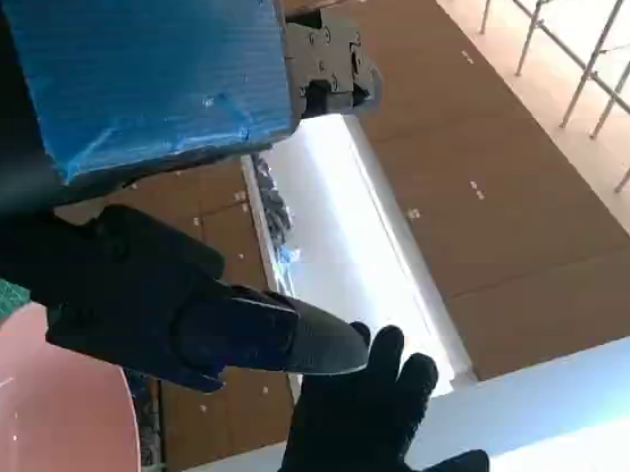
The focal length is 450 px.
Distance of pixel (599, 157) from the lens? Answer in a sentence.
From the lens, pixel (599, 157) is about 2.66 m away.
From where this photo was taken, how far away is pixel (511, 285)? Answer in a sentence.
The depth of pixel (511, 285) is 1.95 m.
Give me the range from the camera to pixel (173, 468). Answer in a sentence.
Relative to the camera, pixel (173, 468) sits at a depth of 1.82 m.
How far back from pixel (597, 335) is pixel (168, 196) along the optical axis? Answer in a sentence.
Seen from the camera, pixel (168, 196) lies further off than pixel (597, 335) by about 0.77 m.
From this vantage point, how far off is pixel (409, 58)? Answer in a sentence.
The range from the camera to pixel (409, 58) is 2.79 m.
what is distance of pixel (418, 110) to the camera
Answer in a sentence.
From where the picture was taken, pixel (418, 110) is about 2.56 m away.
